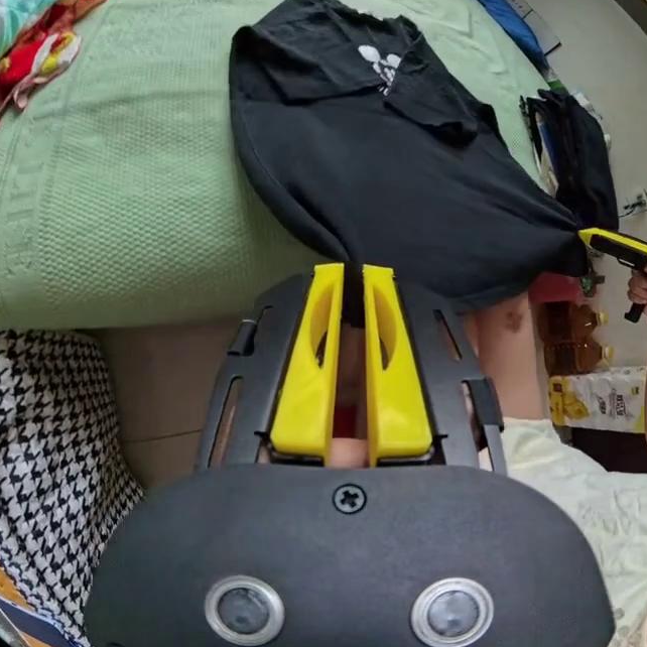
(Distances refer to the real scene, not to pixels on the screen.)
straight-line distance the spot at pixel column 132, row 207 to the spot at pixel column 138, row 177 = 0.036 m
farther of the spot at pixel column 491, row 68 and the spot at pixel column 306, row 56 = The spot at pixel column 491, row 68
estimated depth of the spot at pixel column 240, row 232 = 0.289 m
the spot at pixel column 366, row 482 or the spot at pixel column 132, row 207 farther away = The spot at pixel column 132, row 207
direct distance the spot at pixel column 240, row 232–the spot at pixel column 306, row 56 = 0.301 m
lens-to-spot at pixel column 138, row 177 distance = 0.247 m
